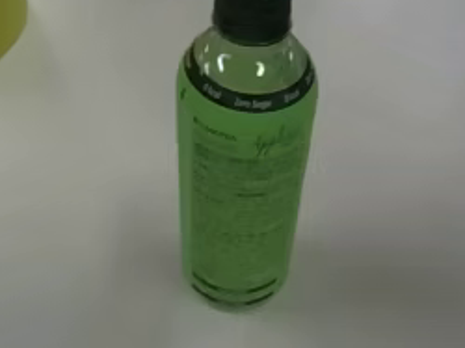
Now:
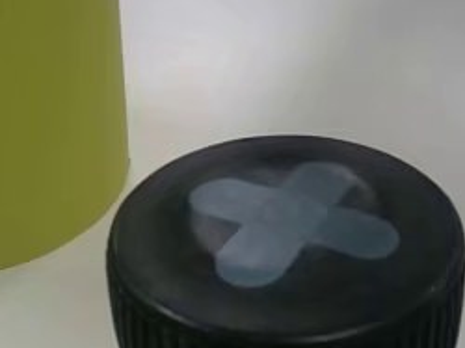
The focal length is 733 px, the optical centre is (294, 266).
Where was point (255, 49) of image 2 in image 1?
out of view
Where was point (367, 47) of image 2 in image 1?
out of view
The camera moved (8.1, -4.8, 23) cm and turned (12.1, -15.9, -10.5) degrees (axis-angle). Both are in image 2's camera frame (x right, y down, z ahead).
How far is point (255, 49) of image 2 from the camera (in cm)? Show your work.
Match in image 1: out of view, so can't triangulate
Depth by eye ≈ 50.3 cm
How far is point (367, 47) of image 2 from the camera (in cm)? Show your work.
Match in image 1: out of view, so can't triangulate
Depth by eye ≈ 50.6 cm
